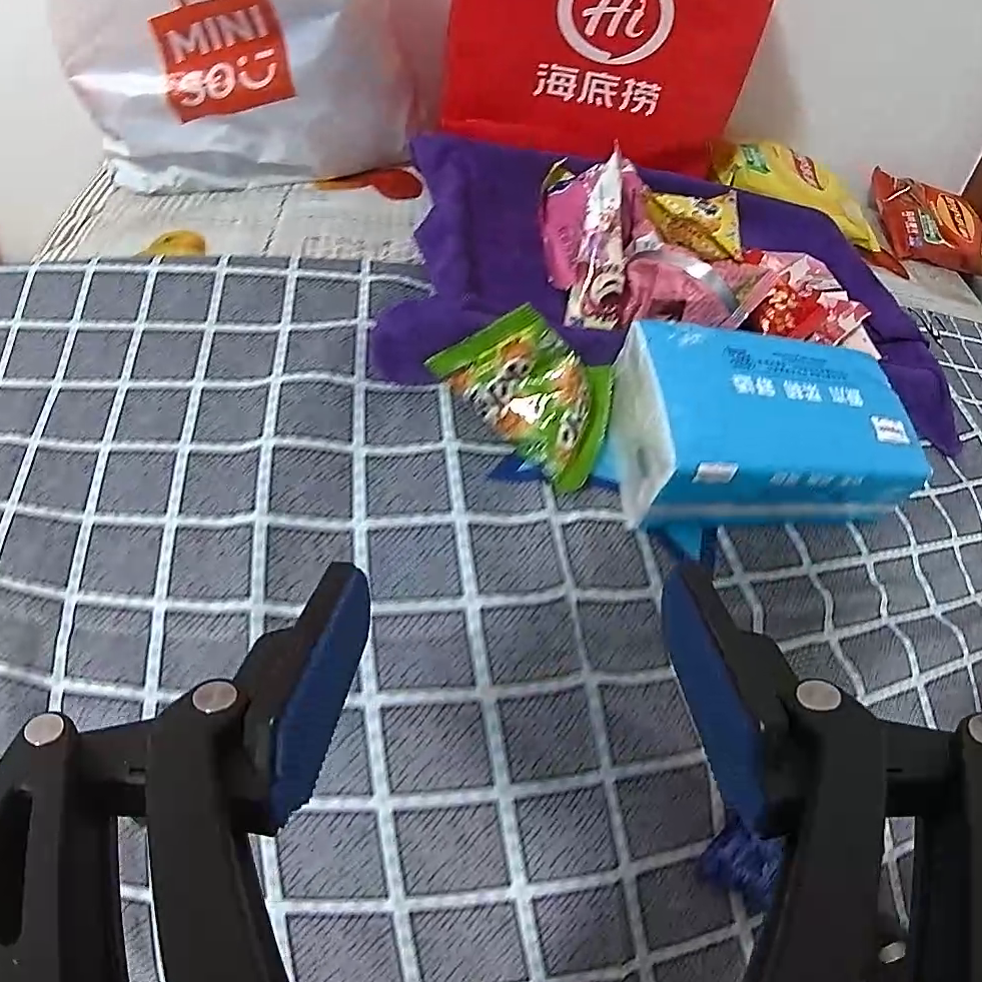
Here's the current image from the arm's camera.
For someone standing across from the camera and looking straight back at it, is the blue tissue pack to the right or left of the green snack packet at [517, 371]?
left
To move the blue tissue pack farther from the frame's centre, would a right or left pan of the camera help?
left
